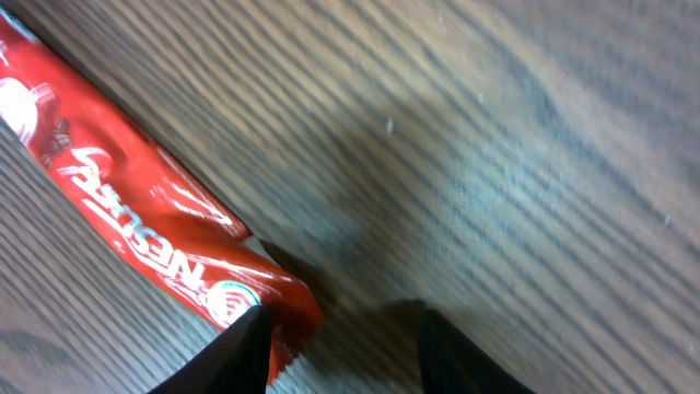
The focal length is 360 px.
Operator: Shift needed to aim at the red packet, excluding any forward motion in cm?
Robot: 5.5 centimeters to the left and 2.1 centimeters up, then it's aligned.
Operator: Going 1 centimeter along the direction the fingers point: short of the red packet still? Answer yes or no.
Robot: yes
